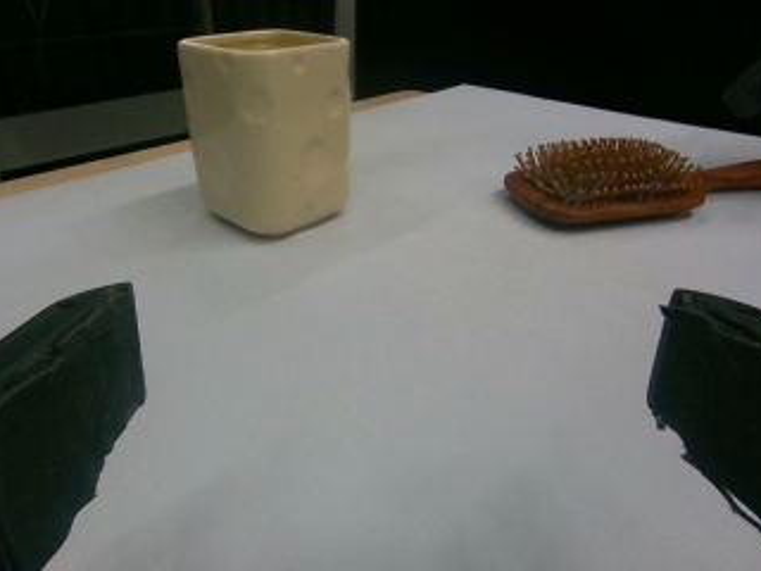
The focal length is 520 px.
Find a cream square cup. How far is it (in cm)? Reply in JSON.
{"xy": [265, 77], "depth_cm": 27.2}
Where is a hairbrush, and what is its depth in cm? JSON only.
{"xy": [586, 182], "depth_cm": 34.5}
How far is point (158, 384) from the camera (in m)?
0.219
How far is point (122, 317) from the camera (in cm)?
8.6
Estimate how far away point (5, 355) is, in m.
0.067
